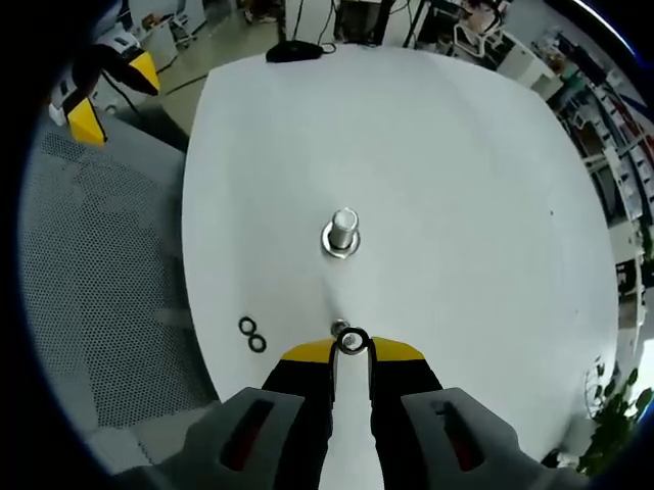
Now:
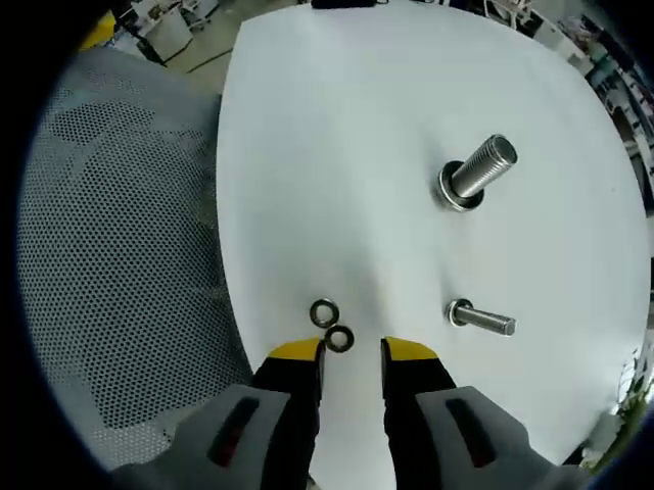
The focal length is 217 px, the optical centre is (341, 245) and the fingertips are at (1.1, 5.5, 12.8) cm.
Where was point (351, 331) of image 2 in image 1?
[264, 339]
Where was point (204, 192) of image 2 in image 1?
[173, 229]
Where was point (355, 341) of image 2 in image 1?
[268, 346]
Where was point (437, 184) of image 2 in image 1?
[322, 239]
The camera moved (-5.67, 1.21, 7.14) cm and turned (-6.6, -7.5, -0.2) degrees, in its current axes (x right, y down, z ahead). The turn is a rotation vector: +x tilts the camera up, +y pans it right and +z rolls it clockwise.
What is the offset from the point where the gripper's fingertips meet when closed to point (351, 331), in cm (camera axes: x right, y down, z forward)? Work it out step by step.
Same point in image 1: (264, 339)
Lens distortion: too large to triangulate
Depth ≈ 13.7 cm
Right of the camera ≈ 0.6 cm
Down from the camera ≈ 5.8 cm
Offset = (right, down, depth) - fingertips = (0.6, 5.8, 13.7) - (1.1, 5.5, 12.8) = (-0.5, 0.3, 0.9) cm
Between the fingers? maybe
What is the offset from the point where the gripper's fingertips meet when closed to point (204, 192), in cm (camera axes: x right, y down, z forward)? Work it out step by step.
Same point in image 1: (173, 229)
Lens distortion: too large to triangulate
Depth ≈ 16.1 cm
Right of the camera ≈ -12.2 cm
Down from the camera ≈ -4.7 cm
Offset = (right, down, depth) - fingertips = (-12.2, -4.7, 16.1) - (1.1, 5.5, 12.8) = (-13.3, -10.2, 3.3) cm
Between the fingers? no
